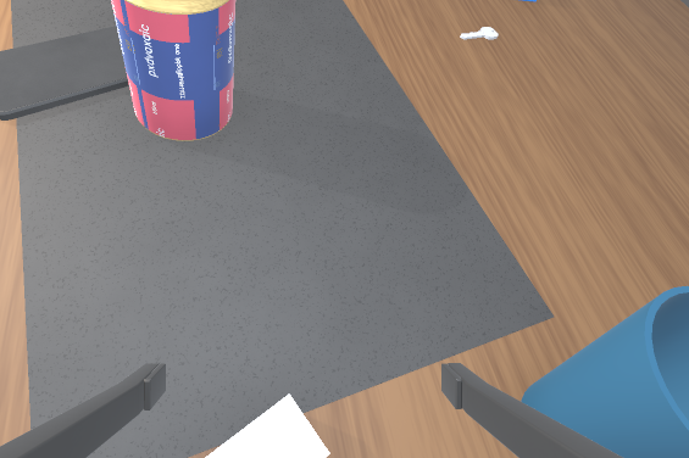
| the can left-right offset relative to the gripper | Left: 8 cm. |
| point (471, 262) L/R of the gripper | Right. |
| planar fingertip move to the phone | Left: 19 cm, up: 17 cm. |
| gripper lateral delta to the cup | Right: 13 cm. |
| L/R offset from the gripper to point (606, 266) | Right: 23 cm. |
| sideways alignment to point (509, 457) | Right: 11 cm. |
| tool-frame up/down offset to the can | Up: 16 cm. |
